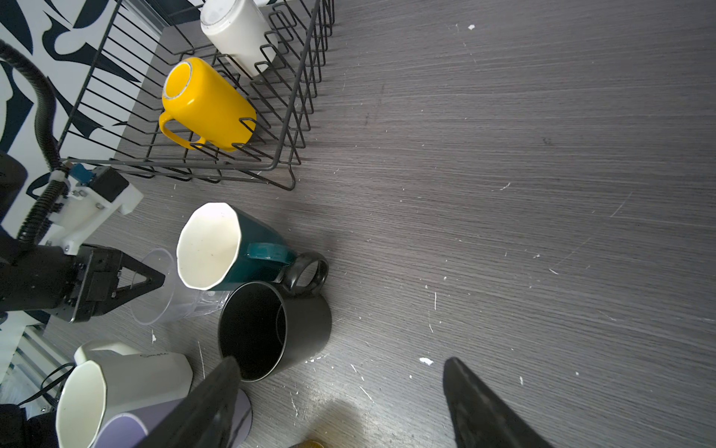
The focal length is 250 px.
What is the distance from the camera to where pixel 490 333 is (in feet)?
0.795

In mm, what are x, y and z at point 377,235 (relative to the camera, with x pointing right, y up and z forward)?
(40, -11, 308)

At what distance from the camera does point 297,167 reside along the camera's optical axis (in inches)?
14.80

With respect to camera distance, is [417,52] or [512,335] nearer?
[512,335]

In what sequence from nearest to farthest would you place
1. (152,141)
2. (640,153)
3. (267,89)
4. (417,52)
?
(640,153) → (417,52) → (267,89) → (152,141)

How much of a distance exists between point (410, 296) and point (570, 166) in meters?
0.203

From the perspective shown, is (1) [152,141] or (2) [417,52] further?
(1) [152,141]

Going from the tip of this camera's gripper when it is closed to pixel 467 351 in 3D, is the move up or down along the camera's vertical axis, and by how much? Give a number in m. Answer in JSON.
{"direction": "down", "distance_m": 0.065}

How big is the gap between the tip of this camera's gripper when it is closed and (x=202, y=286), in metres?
0.203

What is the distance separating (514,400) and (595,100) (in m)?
0.287

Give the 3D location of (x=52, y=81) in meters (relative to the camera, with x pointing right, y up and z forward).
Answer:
(-0.590, 0.271, 0.504)

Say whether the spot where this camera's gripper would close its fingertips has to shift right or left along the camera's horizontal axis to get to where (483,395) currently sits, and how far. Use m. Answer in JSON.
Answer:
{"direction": "right", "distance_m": 0.040}

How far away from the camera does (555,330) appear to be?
0.737 ft

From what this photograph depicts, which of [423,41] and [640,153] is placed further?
[423,41]

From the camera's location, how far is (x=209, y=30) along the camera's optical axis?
13.60 inches

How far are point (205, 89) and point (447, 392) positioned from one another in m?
0.367

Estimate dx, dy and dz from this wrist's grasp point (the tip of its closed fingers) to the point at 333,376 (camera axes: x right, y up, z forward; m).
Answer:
(-0.013, -0.110, 0.192)

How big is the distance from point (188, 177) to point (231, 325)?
31.3cm

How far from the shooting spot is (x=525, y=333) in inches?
9.14

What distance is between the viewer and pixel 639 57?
0.251 metres

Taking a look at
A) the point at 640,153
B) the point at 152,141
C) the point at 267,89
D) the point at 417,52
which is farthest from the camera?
the point at 152,141

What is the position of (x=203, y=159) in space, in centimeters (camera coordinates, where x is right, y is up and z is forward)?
(-24.9, 10.9, 44.2)

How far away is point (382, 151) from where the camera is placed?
0.333 metres

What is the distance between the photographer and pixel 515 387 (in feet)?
0.741

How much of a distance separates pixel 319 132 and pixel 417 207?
0.604 feet

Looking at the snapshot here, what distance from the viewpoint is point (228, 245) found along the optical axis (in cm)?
30.4

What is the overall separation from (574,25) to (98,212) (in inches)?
22.13
